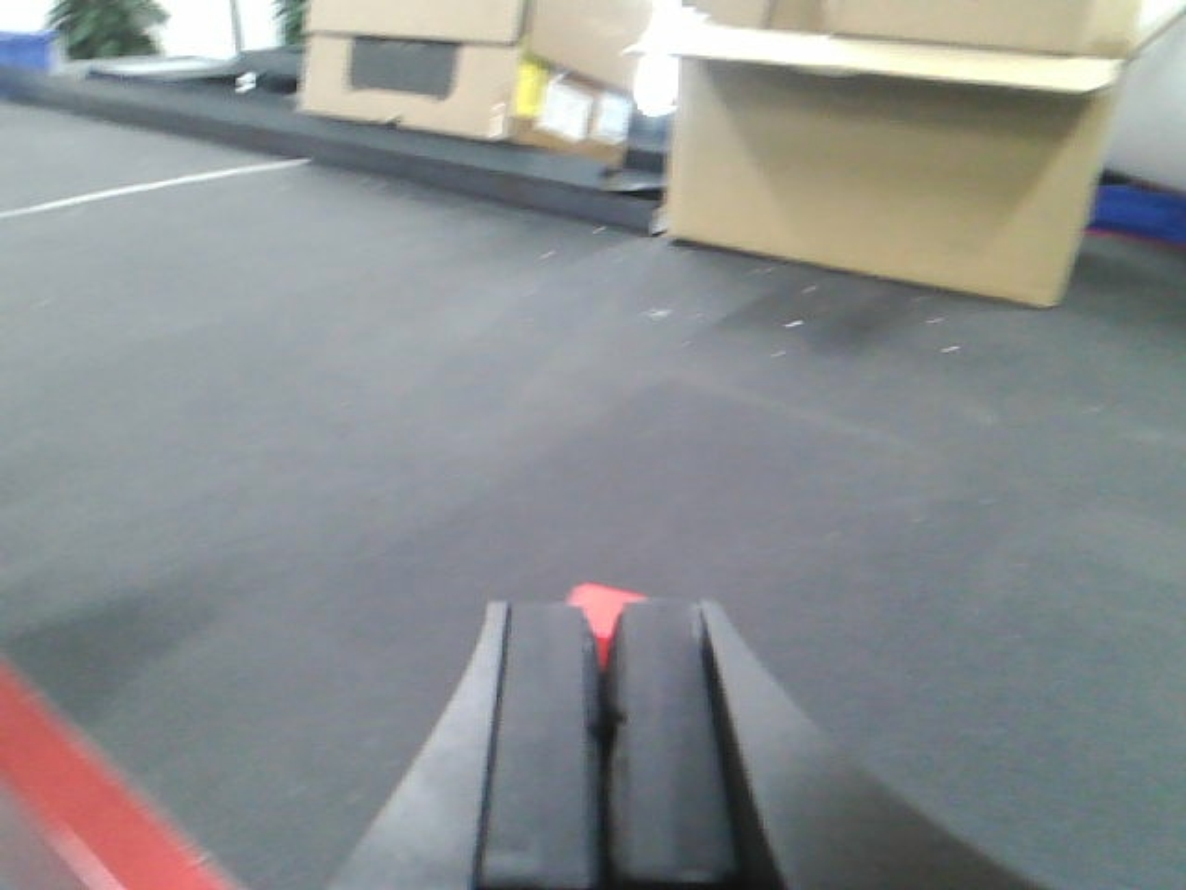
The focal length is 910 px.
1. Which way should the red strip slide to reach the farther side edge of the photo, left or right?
Right.
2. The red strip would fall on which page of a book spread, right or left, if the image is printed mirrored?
Right.
